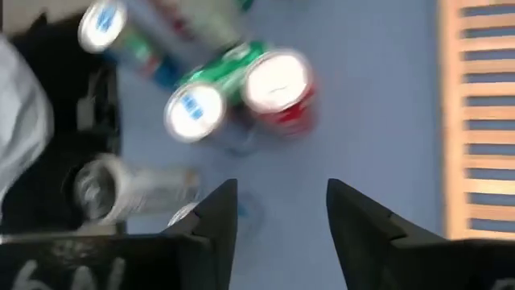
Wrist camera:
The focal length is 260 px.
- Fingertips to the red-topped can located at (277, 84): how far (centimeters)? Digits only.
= 11.9
